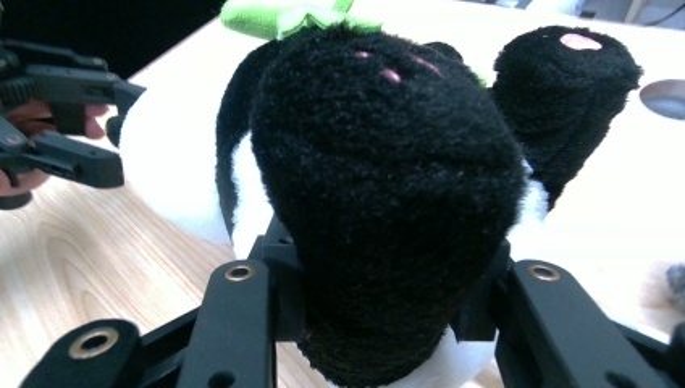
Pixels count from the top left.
depth from camera for the spot at (142, 219)
Give it in inches.
approximately 12.3 in

What distance separates the spot at (608, 162) from the camera (inches)?
approximately 9.5 in

camera to the spot at (530, 353) distance pls
Give it in inches.
approximately 2.4 in

Compute the depth of the spot at (128, 285) in camera coordinates. Give it in inches.
approximately 10.7 in

Compute the depth of the spot at (500, 265) in camera coordinates. Give it in inches.
approximately 2.9 in

I'm trying to tell which is farther from the camera, the spot at (501, 29) or the spot at (617, 259).
the spot at (501, 29)

What's the straight distance from the spot at (530, 353) over to the spot at (128, 285) (inches)?
approximately 11.6 in

